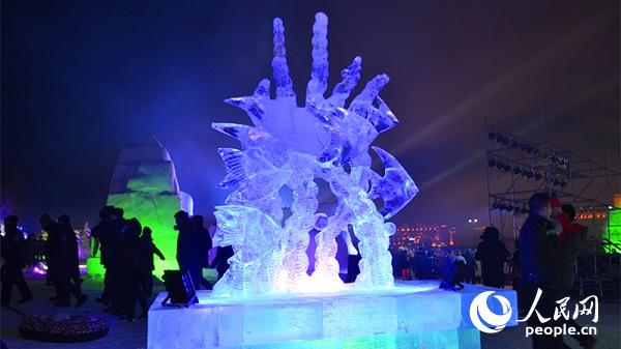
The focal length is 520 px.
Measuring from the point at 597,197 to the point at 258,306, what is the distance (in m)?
15.6

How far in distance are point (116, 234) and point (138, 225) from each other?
387mm

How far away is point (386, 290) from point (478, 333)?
3.74 feet

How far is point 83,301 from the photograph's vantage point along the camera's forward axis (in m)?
9.09

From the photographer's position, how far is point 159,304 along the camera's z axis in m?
5.15

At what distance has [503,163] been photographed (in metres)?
16.3

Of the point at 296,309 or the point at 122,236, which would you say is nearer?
the point at 296,309

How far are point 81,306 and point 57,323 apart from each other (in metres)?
2.84

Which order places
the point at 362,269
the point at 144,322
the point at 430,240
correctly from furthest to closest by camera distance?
the point at 430,240 > the point at 144,322 > the point at 362,269

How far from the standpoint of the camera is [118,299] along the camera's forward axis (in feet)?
27.1

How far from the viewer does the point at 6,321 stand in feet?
25.0

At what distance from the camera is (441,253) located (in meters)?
18.2

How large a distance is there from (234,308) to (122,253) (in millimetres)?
3693

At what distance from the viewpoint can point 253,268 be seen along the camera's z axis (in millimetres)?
6184

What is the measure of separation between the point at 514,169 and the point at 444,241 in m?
21.5

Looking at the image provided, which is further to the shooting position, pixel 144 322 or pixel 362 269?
pixel 144 322

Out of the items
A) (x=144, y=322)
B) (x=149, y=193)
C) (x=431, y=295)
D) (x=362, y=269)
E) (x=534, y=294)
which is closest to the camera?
(x=534, y=294)

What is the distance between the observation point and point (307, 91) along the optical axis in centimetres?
720

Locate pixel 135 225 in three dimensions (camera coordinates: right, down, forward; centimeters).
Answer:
(-273, 79, 809)

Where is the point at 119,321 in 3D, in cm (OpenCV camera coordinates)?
(-288, 222, 786)

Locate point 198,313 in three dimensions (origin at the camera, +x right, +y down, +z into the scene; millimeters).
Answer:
(-1041, 1286, 4828)

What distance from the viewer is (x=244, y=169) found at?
6.82 metres

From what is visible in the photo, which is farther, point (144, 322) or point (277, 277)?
point (144, 322)
